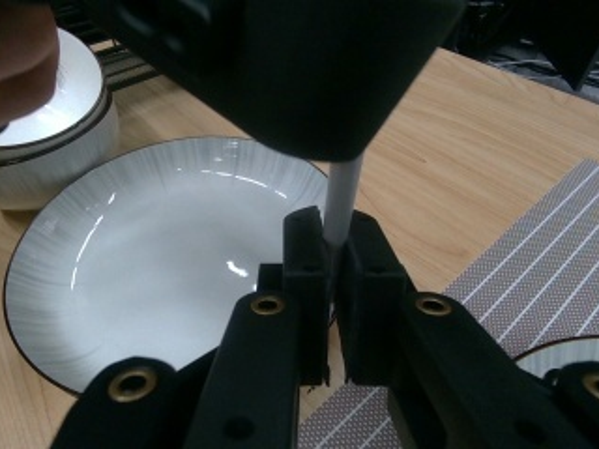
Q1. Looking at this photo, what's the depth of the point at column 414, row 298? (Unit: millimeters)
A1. 75

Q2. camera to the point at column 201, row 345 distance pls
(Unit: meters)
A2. 0.203

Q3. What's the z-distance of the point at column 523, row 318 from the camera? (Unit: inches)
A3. 8.8

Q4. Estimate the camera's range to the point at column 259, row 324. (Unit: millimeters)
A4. 64

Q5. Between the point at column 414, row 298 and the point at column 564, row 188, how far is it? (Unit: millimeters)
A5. 286

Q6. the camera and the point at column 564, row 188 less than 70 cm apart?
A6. Yes.

